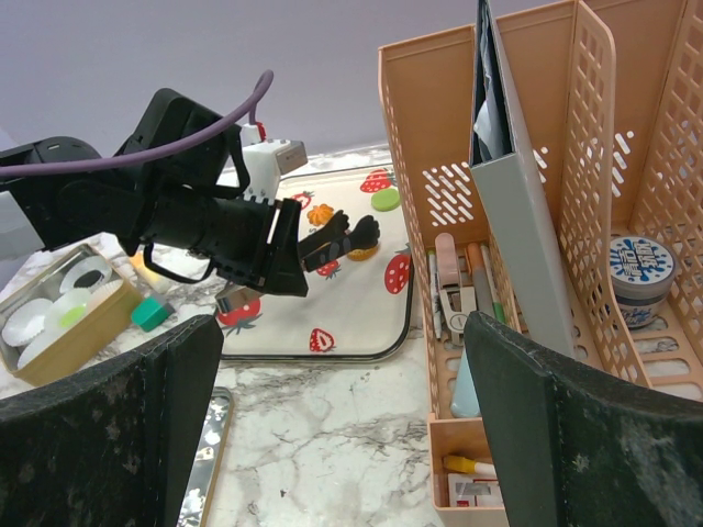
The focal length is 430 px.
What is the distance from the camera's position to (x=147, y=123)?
338 mm

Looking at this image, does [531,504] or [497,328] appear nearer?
[531,504]

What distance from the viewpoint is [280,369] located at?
51.0 cm

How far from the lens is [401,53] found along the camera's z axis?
0.376 metres

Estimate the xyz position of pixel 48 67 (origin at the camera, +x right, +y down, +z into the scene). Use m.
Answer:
(-0.541, -0.352, 0.751)

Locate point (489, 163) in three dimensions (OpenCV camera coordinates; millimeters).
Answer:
(57, -44, 181)

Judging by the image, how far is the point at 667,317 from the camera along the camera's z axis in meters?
0.419

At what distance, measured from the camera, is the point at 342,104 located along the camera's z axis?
0.735 meters

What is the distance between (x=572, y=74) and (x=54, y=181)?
0.415 meters

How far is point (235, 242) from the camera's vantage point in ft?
1.353

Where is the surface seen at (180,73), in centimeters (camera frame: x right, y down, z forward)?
(-29.7, -33.1, 72.8)

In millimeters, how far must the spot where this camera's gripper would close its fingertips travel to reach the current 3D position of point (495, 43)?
199

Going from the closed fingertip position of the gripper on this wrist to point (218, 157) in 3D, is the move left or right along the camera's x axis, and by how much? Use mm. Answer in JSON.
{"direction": "left", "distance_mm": 109}

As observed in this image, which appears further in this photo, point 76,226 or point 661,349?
point 661,349

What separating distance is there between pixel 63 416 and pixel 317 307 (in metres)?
0.482

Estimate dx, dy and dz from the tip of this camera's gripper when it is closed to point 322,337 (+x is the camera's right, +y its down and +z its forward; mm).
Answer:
(-34, 66, 371)

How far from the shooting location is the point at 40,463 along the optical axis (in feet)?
0.220

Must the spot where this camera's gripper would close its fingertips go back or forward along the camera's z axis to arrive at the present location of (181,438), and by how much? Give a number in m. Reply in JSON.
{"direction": "back", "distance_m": 0.032}

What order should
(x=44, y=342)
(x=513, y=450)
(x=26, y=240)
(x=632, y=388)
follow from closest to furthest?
1. (x=632, y=388)
2. (x=513, y=450)
3. (x=26, y=240)
4. (x=44, y=342)

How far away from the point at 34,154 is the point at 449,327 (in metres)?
0.390

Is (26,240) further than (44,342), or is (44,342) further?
(44,342)

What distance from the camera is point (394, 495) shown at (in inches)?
15.27

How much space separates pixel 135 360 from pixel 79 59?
85.0cm

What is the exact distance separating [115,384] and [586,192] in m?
0.398

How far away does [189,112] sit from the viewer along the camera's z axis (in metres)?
0.338

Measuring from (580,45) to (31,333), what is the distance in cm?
78.6

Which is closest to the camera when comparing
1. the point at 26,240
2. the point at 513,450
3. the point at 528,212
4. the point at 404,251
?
the point at 513,450
